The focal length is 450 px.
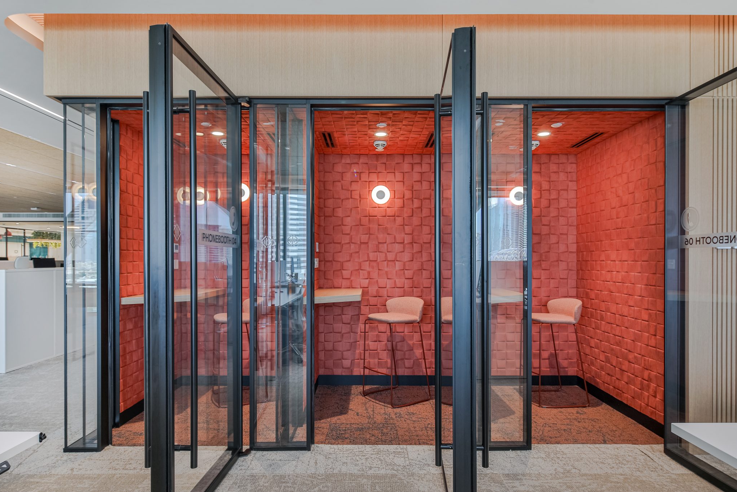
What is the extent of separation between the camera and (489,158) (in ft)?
10.3

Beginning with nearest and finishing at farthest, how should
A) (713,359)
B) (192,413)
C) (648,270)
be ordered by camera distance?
(192,413), (713,359), (648,270)

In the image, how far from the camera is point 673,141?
3369 millimetres

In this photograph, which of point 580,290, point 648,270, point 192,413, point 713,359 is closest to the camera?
point 192,413

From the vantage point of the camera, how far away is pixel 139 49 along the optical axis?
338 centimetres

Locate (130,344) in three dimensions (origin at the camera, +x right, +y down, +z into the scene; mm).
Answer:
(-2078, 853, 3962)

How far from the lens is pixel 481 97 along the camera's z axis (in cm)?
262

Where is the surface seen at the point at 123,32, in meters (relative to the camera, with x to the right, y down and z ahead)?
(-1.88, -1.65, 3.38)

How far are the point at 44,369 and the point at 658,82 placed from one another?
24.6 ft

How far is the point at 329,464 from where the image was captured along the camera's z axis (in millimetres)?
3229

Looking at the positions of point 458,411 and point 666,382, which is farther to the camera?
point 666,382

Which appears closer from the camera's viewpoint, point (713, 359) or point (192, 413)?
point (192, 413)

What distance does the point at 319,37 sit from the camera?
3403 mm

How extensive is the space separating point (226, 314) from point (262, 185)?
99cm

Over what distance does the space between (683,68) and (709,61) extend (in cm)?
19

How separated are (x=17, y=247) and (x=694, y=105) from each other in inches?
890

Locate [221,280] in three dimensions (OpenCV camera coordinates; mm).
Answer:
(-986, 226, 3016)

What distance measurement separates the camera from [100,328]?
3541mm

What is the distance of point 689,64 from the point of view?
3.32 m

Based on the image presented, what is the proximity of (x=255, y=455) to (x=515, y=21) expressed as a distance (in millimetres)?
3854

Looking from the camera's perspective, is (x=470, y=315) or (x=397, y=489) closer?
(x=470, y=315)

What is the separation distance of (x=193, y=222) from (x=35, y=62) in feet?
9.29

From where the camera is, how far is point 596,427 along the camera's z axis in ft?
12.9
